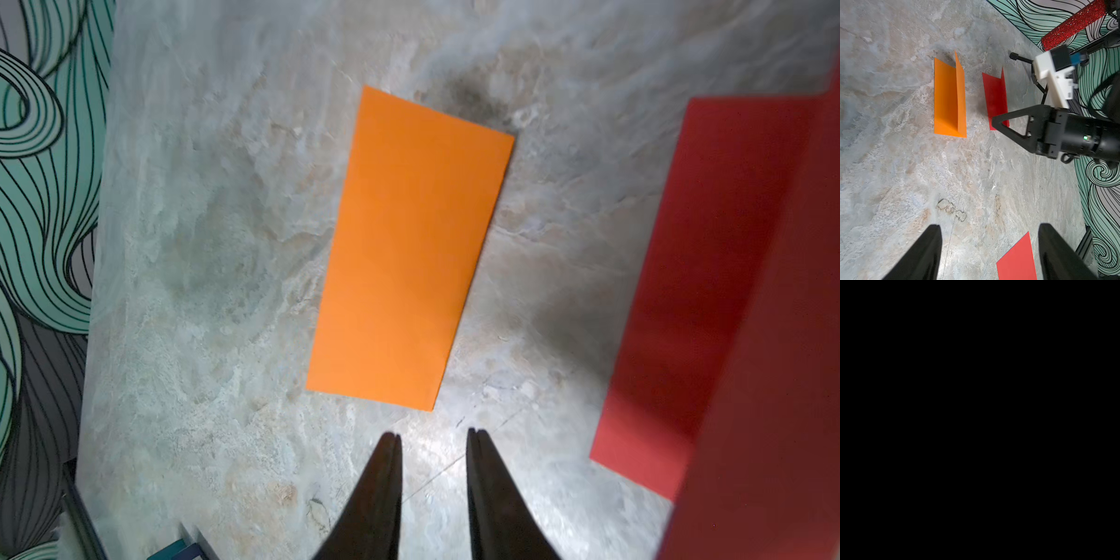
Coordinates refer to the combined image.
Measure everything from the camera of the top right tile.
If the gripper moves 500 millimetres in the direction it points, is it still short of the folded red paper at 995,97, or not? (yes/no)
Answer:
No.
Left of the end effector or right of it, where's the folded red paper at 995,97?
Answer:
Right.
